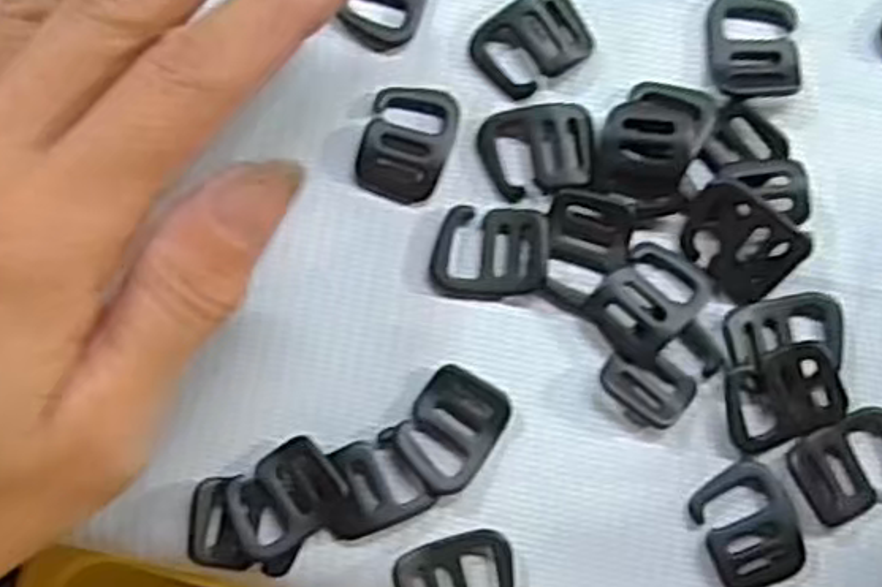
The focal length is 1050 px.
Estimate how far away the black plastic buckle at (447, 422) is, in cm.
20.9
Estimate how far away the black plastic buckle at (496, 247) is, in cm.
21.2
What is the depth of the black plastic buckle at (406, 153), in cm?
21.5
